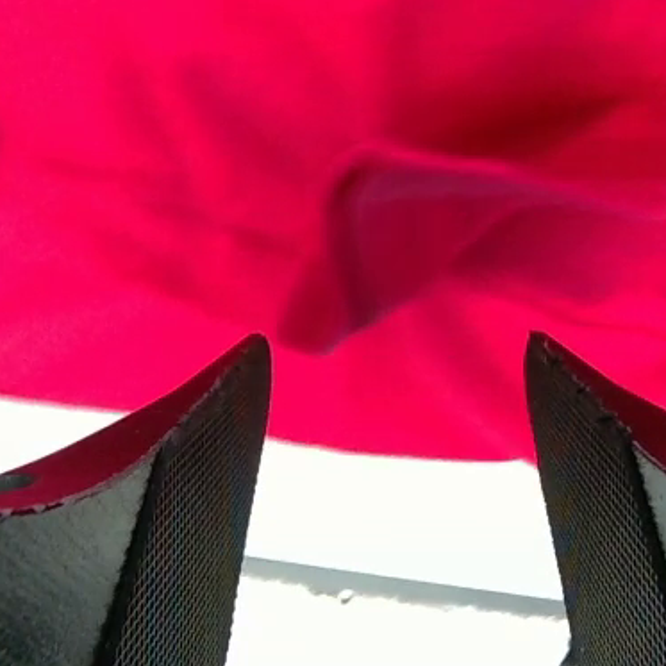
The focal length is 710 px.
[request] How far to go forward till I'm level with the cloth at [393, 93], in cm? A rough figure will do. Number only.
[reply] 3
